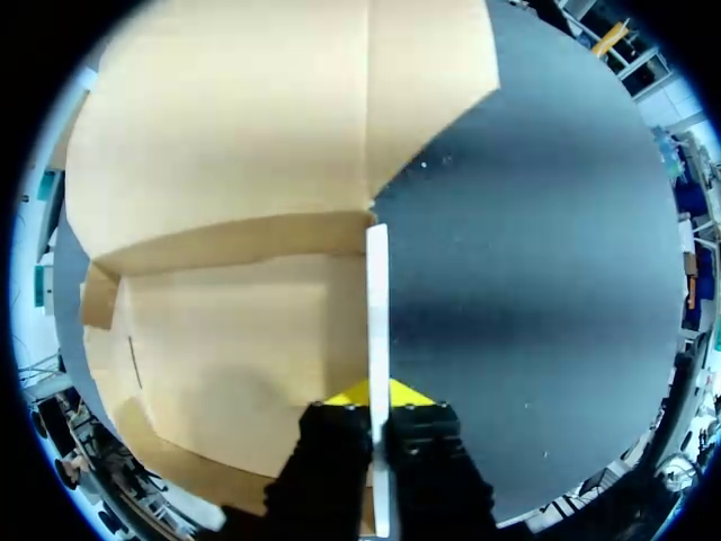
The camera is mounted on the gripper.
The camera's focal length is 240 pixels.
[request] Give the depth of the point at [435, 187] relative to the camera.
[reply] About 0.107 metres.
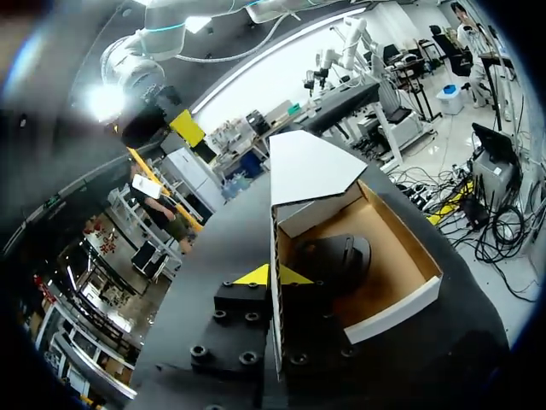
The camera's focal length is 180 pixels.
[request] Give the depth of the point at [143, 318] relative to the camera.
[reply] About 2.239 metres.
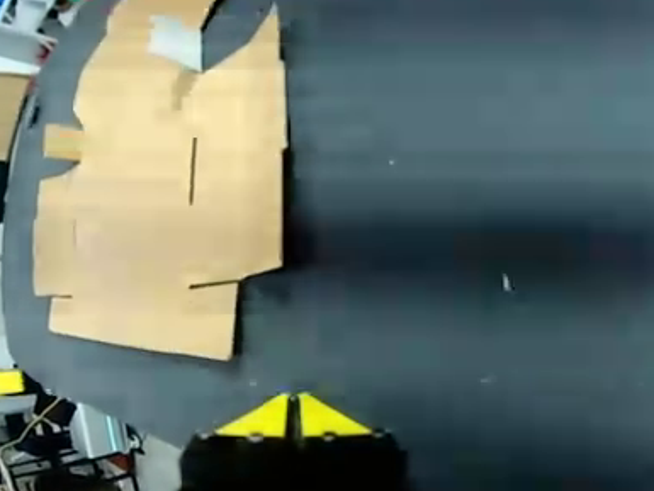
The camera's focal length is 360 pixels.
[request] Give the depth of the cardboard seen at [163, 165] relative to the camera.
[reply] About 0.213 metres.
